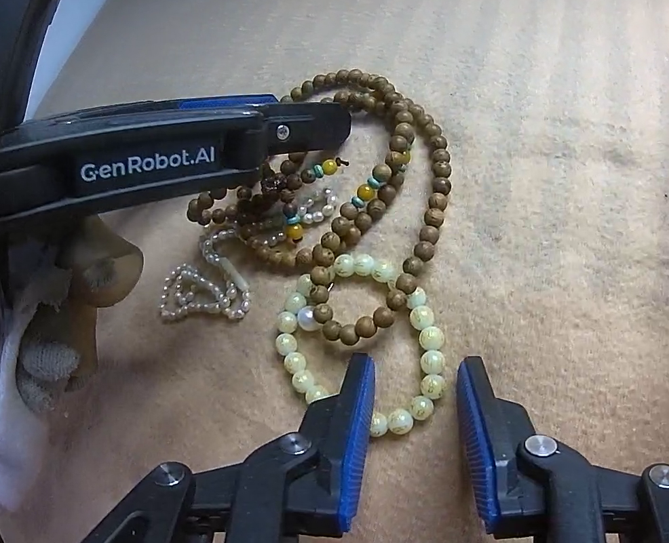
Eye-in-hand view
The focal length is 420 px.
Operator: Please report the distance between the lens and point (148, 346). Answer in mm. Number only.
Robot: 183
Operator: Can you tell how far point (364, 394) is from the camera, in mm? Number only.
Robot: 102
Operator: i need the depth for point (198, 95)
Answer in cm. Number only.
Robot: 23.1
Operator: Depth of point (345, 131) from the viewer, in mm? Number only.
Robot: 164
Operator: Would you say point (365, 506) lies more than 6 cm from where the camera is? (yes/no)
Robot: yes
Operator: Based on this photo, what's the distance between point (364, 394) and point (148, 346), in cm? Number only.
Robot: 12.6
